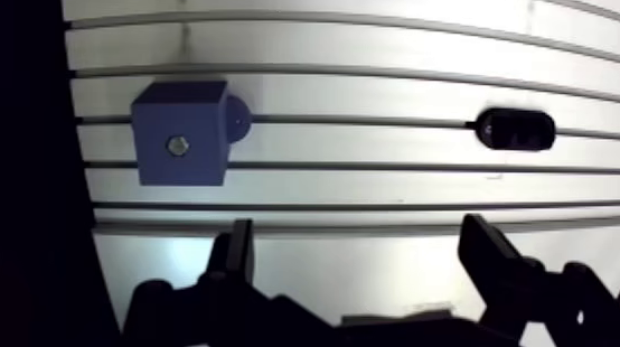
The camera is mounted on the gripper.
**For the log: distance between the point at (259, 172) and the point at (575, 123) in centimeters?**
37.9 cm

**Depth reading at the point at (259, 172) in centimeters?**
44.1 cm

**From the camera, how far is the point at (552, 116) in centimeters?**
43.7 cm

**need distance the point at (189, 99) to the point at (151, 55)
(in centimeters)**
7.8 cm

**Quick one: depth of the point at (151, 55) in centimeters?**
37.5 cm

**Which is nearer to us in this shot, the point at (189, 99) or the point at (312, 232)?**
the point at (189, 99)

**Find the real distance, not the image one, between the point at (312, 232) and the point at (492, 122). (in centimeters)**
23.0 cm

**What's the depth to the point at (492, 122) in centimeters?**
42.3 cm

